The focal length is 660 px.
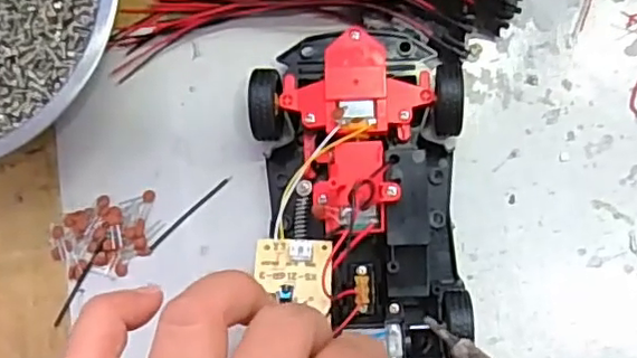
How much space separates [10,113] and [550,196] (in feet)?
0.748

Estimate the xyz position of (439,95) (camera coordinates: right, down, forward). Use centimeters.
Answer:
(4.9, -3.3, 26.3)

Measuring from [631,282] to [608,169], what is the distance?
0.049 meters

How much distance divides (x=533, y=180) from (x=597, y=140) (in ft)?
0.108

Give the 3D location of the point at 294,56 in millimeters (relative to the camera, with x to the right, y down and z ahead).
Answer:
(-9, -52, 290)

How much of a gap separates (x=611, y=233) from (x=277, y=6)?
175 millimetres

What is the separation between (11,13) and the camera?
28.9 cm

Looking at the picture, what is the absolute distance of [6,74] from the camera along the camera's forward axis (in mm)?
287

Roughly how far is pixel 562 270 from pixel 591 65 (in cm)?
9.1

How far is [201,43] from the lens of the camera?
1.001ft

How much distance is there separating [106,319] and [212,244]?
95 millimetres

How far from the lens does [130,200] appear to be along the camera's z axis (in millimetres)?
298

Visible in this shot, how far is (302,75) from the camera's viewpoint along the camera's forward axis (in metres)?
0.285

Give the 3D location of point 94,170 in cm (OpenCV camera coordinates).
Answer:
(-9.7, -0.3, 30.2)

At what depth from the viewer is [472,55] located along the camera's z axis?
0.292m

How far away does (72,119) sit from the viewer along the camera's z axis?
0.307 metres

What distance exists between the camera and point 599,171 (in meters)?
0.280

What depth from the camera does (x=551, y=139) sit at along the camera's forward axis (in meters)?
0.284
